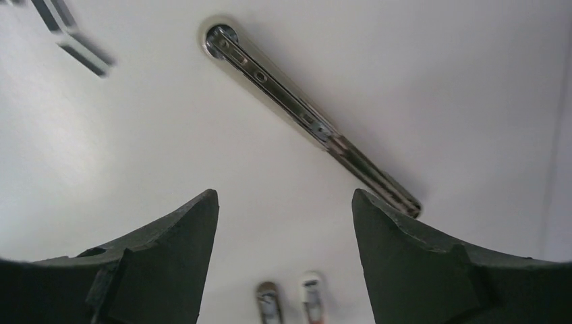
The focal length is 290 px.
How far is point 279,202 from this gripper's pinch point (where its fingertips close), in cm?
16.6

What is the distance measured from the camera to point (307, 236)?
0.335 metres

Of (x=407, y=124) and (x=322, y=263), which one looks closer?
(x=407, y=124)

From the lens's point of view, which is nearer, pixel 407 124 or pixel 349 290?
pixel 407 124

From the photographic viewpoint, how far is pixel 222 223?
12.19 inches

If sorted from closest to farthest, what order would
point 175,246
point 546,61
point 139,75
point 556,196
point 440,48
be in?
point 175,246 → point 139,75 → point 440,48 → point 546,61 → point 556,196

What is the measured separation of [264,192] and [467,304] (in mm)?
256

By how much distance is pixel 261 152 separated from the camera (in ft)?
0.949

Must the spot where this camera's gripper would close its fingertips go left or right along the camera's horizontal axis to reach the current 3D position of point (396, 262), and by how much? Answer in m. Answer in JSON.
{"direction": "right", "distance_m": 0.036}

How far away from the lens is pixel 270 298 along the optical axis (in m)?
0.347

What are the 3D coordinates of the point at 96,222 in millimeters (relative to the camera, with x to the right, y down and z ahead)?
(-189, 59, 283)

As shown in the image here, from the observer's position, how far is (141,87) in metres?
0.248

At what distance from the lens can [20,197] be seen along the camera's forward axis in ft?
0.856

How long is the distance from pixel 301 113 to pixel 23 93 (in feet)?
0.750

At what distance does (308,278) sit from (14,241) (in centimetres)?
30.5

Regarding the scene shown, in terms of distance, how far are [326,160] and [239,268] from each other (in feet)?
0.527

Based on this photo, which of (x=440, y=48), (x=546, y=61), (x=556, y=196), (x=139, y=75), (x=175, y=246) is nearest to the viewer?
(x=175, y=246)

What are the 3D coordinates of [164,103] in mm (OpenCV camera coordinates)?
(-110, -52, 256)

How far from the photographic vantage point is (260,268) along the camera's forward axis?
34.0 centimetres

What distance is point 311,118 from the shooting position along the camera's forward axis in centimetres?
26.7

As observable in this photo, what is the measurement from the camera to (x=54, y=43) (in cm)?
22.5

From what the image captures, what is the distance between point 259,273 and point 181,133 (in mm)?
186

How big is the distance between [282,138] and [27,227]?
0.257m

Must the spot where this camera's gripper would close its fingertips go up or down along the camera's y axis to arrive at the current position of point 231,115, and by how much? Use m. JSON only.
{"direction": "up", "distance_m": 0.061}

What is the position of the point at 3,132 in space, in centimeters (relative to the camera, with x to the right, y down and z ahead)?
(-23.8, -2.5, 24.0)

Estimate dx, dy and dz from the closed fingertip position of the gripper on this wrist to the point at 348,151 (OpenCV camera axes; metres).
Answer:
(0.061, -0.028, 0.136)
